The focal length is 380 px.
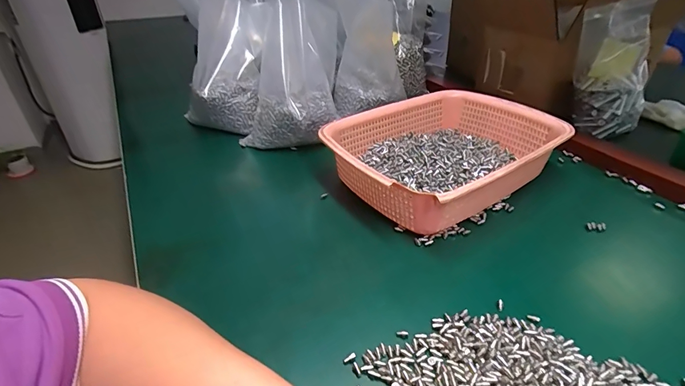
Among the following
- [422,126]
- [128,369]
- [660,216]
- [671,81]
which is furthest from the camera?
[671,81]

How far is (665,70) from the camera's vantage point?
6.397 ft

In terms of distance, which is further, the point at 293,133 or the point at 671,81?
the point at 671,81

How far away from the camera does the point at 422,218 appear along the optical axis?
398mm

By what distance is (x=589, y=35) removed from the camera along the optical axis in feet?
1.828

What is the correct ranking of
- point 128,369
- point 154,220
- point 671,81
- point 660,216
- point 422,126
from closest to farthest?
point 128,369
point 660,216
point 422,126
point 154,220
point 671,81

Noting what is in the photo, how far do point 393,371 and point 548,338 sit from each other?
5.23 inches

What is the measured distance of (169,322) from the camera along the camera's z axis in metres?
0.255

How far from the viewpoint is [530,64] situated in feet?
2.098

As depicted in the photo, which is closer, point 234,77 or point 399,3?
point 234,77

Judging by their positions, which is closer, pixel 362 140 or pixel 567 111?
pixel 362 140

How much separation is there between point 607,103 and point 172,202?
731mm

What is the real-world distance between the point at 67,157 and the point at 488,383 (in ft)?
8.840

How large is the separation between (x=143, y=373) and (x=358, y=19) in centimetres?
51.3

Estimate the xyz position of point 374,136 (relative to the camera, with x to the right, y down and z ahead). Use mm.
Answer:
(47, -83, 552)

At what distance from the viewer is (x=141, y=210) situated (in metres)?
0.656

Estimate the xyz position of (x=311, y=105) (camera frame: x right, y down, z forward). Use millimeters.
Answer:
(-45, -127, 547)

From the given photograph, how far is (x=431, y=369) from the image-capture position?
11.36 inches

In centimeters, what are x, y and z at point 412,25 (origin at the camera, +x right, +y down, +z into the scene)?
(12.8, -30.7, 68.8)

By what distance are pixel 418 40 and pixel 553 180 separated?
1.167ft

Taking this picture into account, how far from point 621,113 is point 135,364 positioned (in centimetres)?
71.3

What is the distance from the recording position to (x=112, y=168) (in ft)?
7.128

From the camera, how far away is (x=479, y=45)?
0.760 metres
